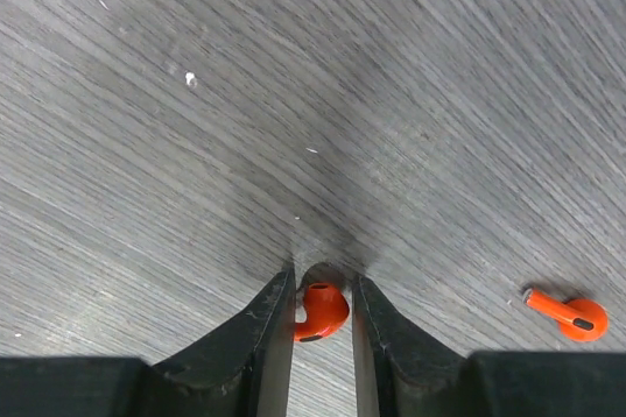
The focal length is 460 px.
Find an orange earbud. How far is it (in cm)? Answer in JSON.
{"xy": [325, 305], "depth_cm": 14.5}
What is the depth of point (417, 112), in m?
0.124
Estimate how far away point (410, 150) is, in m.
0.130
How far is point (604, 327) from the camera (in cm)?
16.0
